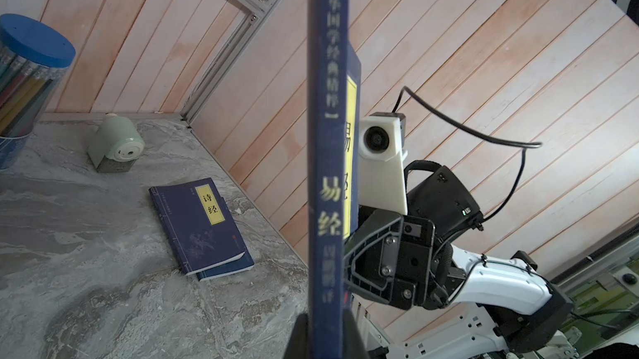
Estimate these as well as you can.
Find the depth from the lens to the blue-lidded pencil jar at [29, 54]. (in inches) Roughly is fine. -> about 12 inches
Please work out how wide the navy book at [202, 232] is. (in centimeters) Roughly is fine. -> about 13 centimeters
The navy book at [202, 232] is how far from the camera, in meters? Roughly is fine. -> about 0.55 meters
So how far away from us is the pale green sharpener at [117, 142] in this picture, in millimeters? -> about 477 millimeters
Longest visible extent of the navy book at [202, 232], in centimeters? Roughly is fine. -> about 18 centimeters
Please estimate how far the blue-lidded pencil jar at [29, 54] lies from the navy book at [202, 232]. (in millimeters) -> about 353 millimeters
